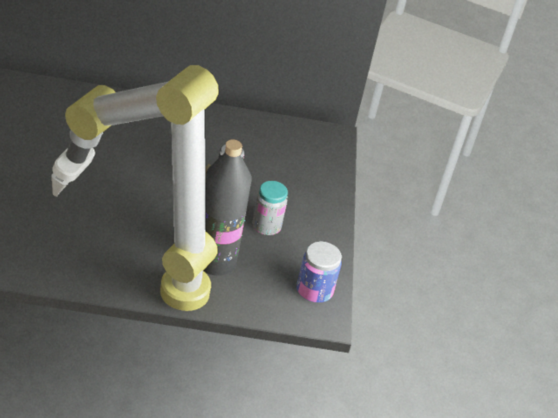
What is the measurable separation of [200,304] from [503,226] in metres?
1.834

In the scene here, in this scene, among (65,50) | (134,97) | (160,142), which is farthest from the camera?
(65,50)

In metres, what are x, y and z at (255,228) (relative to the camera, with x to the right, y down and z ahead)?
(-0.049, 0.042, 2.290)

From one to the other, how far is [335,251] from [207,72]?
1.630ft

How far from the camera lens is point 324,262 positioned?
6.915ft

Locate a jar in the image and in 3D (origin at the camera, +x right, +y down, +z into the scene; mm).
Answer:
[319, 272], at (80, 124, 2111)

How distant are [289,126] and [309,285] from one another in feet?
1.861

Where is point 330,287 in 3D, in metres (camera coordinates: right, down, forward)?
(0.102, 0.158, 2.148)

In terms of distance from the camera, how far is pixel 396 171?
12.521 feet

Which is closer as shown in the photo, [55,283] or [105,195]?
[55,283]

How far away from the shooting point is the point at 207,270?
2180mm

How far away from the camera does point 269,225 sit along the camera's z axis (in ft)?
7.448

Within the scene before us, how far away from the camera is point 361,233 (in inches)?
139.71

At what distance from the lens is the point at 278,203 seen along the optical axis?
2.233m

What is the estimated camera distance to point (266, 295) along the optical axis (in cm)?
216.7

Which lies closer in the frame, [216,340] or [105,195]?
[105,195]

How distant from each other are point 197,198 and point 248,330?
1.027ft

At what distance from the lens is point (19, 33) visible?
2653mm
